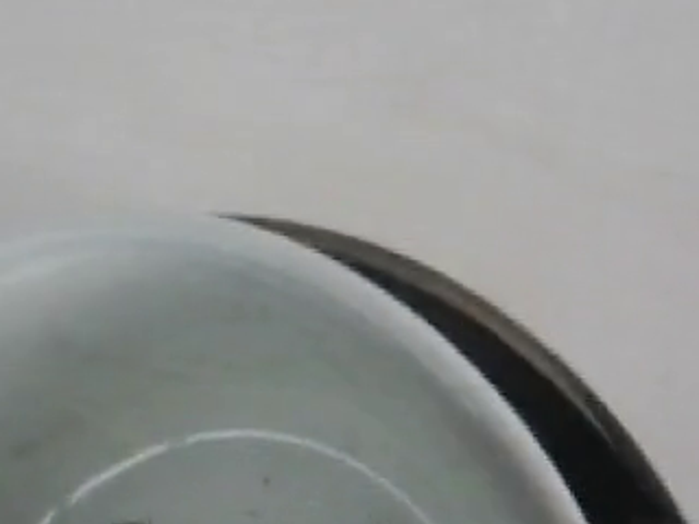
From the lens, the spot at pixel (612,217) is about 21.1 cm away.
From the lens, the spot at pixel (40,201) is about 23.8 cm away.
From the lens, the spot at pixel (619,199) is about 21.2 cm away.
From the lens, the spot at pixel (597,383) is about 20.5 cm away.
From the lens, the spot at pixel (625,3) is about 21.9 cm away.
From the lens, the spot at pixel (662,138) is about 21.2 cm away.
